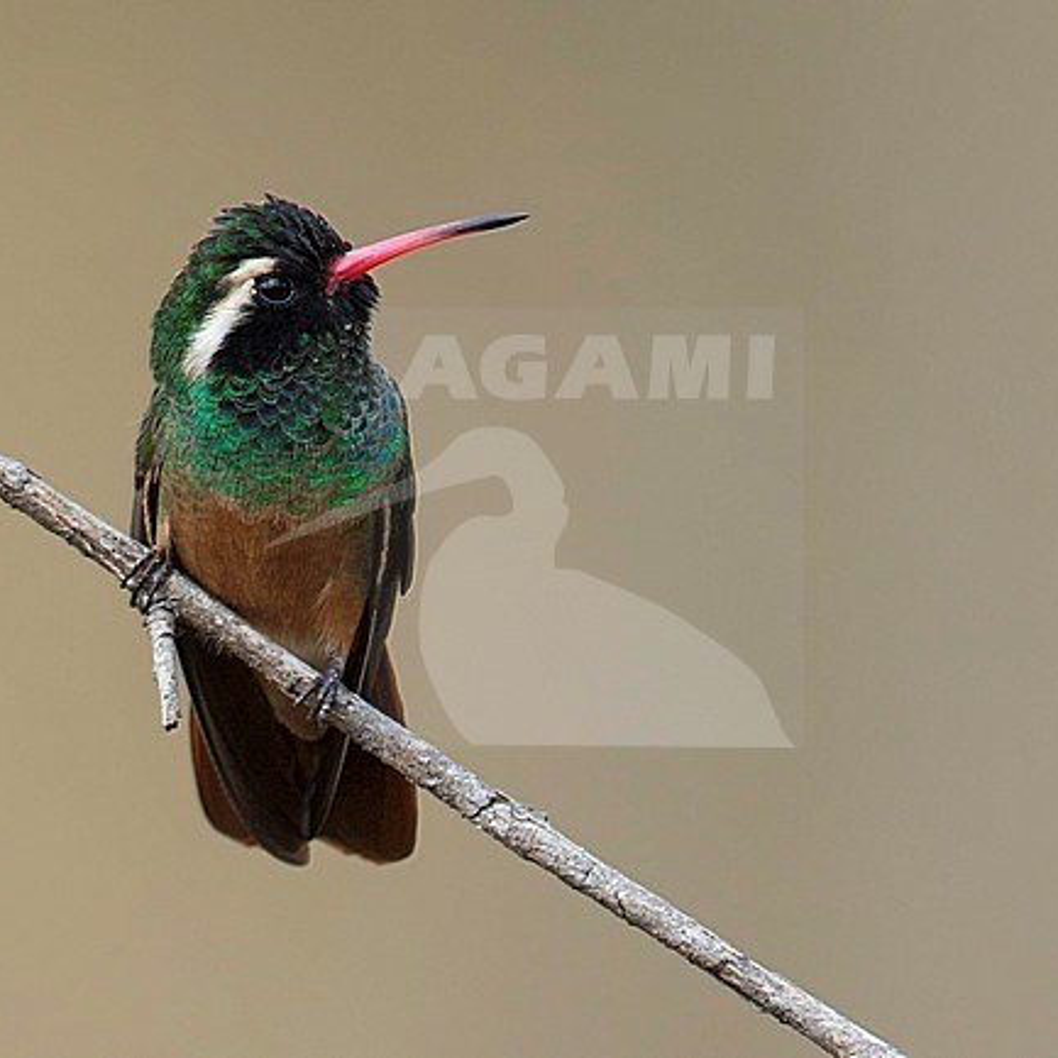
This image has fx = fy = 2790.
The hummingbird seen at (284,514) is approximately 32 mm in width.
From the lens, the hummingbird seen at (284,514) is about 324 mm away.
